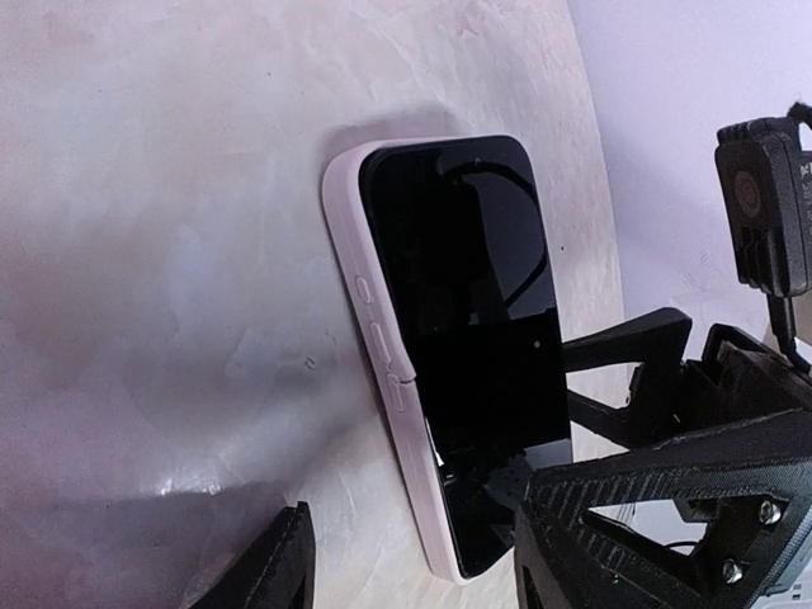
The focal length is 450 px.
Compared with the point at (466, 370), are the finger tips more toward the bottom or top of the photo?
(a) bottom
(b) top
(a)
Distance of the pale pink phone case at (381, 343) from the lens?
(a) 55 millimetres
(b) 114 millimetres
(b)
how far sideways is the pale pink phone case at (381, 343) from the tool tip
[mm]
left 8 millimetres
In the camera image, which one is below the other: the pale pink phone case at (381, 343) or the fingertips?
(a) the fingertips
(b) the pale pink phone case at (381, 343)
(a)
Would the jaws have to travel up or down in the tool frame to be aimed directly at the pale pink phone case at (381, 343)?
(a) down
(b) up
(b)
